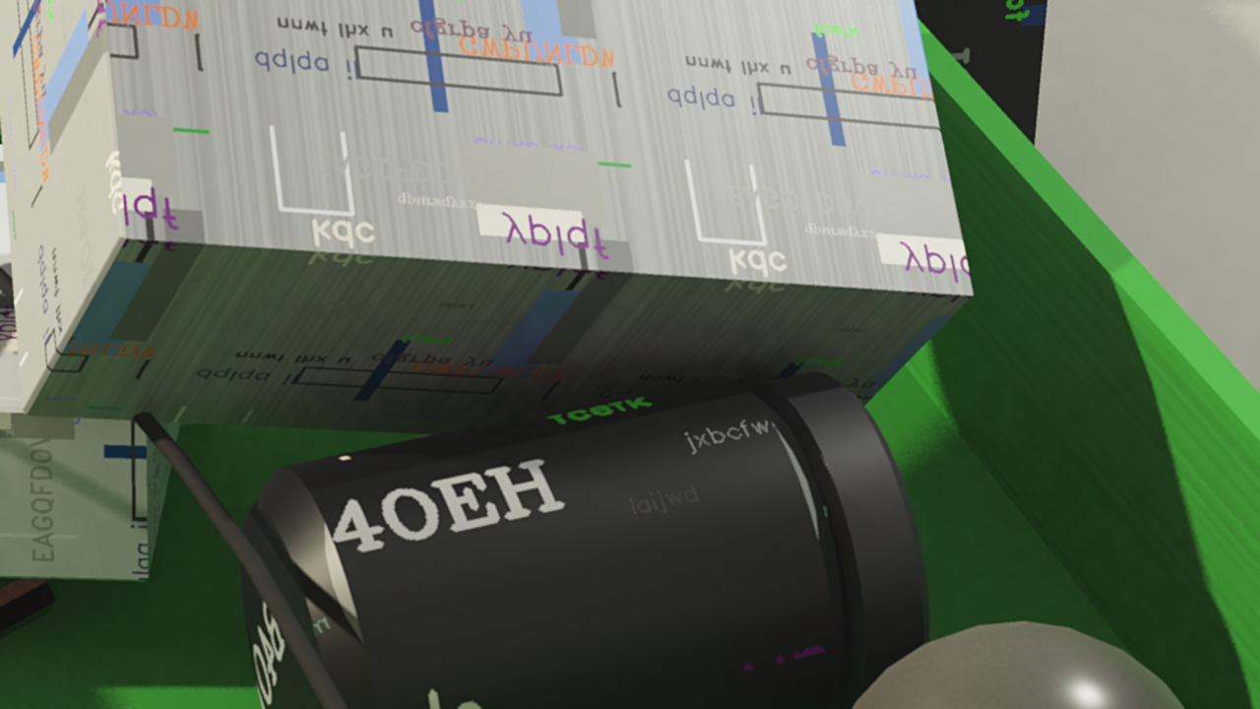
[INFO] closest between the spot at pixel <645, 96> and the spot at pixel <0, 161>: spot at pixel <645, 96>
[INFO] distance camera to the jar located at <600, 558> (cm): 61.7
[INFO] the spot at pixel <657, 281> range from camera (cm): 63.5
